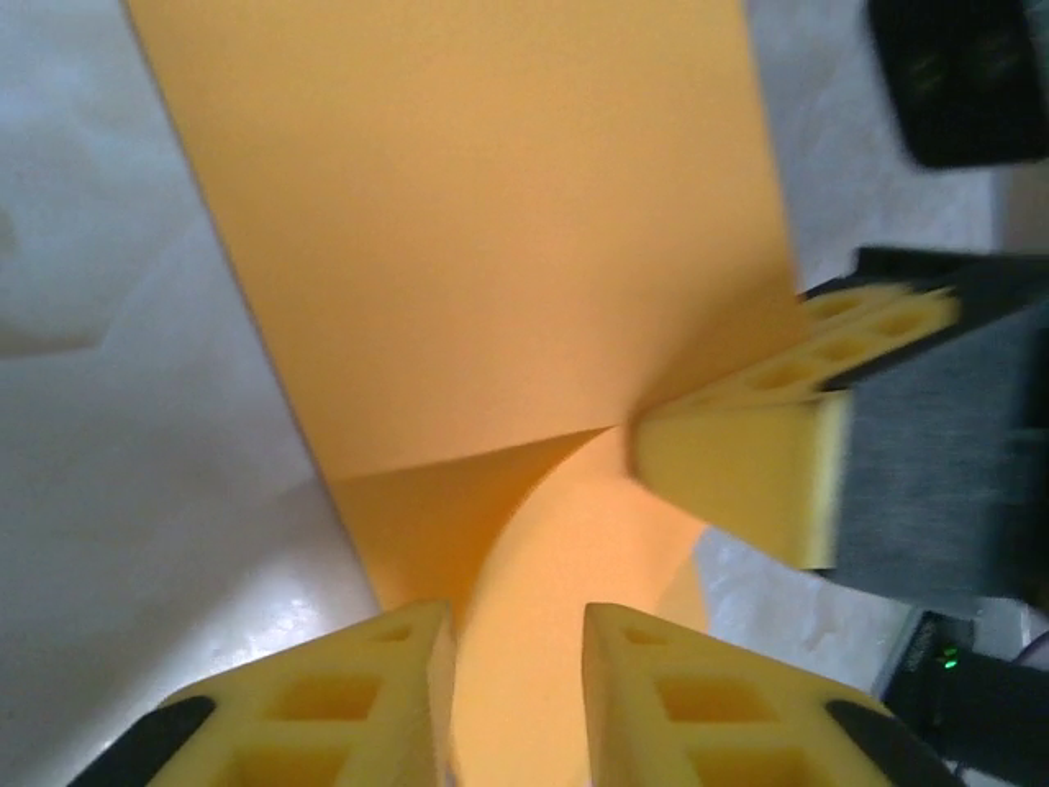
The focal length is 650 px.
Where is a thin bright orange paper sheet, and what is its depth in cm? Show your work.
Location: (500, 213)
Opposite edges: (296, 413), (782, 215)
Span in pixels = √((782 - 296)² + (413 - 215)²) = 525 px
Physical span ≈ 9.9 cm
Depth = focal length × physical span / span in pixels = 650 × 9.9 / 525 = 12.3 cm
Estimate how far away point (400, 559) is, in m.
0.12
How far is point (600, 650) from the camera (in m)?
0.08
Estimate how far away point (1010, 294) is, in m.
0.11
